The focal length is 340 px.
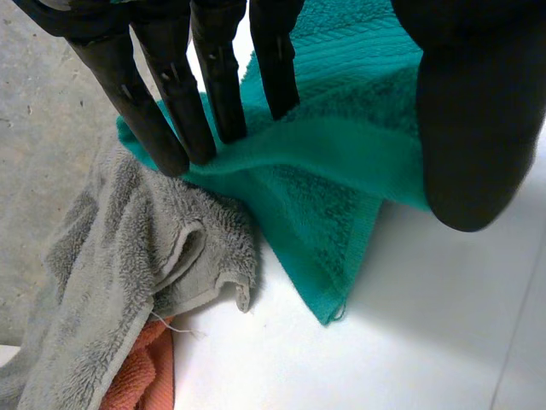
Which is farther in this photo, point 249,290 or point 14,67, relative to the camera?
point 14,67

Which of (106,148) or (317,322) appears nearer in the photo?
(317,322)

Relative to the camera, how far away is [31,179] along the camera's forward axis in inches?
18.35

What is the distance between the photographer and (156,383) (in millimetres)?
190

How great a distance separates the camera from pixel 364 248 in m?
0.13

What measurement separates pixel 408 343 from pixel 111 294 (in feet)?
0.53

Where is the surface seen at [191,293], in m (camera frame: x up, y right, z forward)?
(-0.051, -0.049, 0.199)

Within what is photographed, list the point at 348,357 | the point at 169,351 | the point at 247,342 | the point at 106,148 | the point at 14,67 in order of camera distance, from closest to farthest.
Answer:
the point at 348,357
the point at 247,342
the point at 169,351
the point at 106,148
the point at 14,67

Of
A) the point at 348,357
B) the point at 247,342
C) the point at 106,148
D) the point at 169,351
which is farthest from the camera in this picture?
the point at 106,148

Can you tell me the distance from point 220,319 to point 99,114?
443 millimetres

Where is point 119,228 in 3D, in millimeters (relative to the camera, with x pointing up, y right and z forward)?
(-13, -95, 207)

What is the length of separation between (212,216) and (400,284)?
4.19 inches

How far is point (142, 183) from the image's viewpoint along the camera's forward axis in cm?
22.3

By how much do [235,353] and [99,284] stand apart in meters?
0.11

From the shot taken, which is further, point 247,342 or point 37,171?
point 37,171

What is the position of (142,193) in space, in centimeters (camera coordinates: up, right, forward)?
(0.9, -8.6, 22.0)

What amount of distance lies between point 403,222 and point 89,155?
50.5 centimetres

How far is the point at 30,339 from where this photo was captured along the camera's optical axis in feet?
1.05

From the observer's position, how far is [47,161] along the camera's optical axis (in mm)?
474

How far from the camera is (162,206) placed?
20.2 centimetres

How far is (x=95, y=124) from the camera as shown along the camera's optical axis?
0.50 meters

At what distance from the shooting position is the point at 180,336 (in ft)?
0.67
